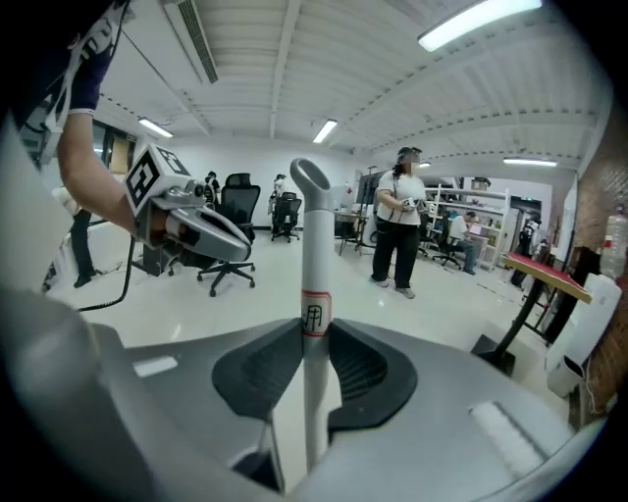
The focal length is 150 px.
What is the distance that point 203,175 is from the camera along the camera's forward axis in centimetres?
306.2

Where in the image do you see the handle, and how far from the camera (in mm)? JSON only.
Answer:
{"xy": [314, 246], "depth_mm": 104}

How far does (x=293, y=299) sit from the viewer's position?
1.267 metres

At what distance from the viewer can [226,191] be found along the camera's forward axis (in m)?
1.445

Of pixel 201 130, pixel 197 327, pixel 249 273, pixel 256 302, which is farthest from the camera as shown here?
pixel 201 130

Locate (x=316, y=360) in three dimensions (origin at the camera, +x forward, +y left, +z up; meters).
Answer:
(0.101, 0.001, -0.093)

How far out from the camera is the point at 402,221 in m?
1.354

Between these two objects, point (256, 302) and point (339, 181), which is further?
point (339, 181)

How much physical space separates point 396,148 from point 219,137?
4761 mm

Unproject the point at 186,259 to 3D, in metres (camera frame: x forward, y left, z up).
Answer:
(0.178, 0.196, -0.021)

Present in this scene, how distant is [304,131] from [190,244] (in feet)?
14.429

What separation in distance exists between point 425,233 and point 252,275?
388.7 centimetres

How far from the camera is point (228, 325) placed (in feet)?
2.828

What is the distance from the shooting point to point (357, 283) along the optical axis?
1662 millimetres

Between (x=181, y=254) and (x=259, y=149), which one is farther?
(x=259, y=149)

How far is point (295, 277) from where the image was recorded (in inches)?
65.23

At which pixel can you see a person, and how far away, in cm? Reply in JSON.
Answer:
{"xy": [400, 221], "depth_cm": 136.1}

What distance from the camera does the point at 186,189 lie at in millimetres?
162

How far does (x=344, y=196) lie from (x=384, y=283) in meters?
3.034
